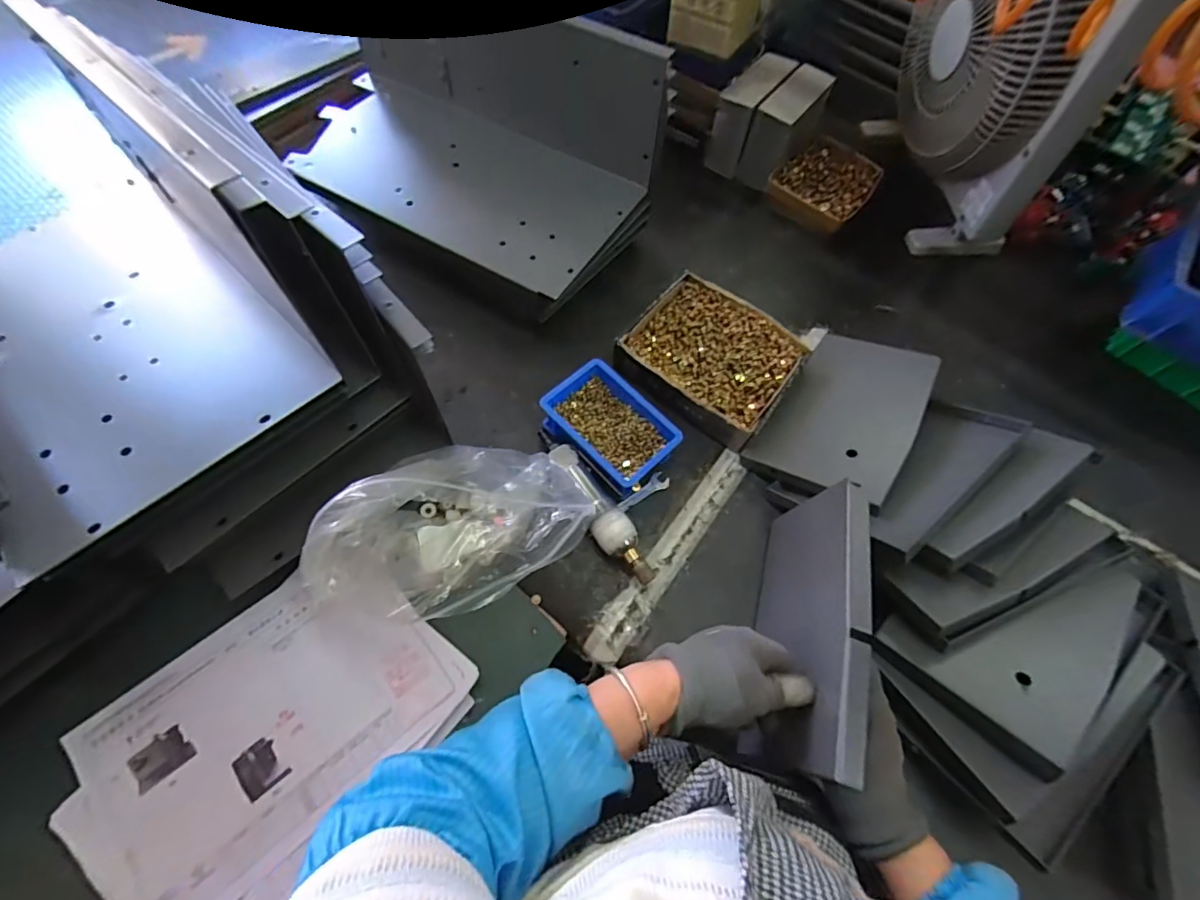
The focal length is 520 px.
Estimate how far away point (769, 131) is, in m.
0.819
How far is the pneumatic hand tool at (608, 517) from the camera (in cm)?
58.2
